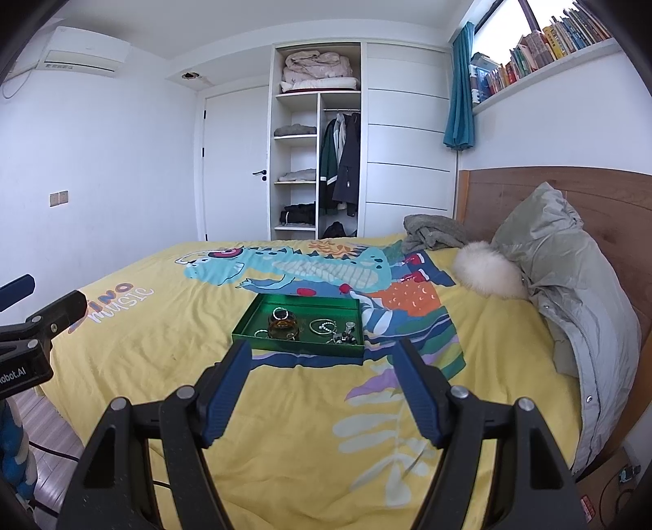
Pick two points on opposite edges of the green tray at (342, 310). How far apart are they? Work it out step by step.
True size ≈ 31.5 cm
Edges: (239, 320), (362, 327)
Apparent size = √((362 − 239)² + (327 − 320)²) = 123 px
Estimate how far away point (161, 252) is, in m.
1.312
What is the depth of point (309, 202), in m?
2.300
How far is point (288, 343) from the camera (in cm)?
52.4
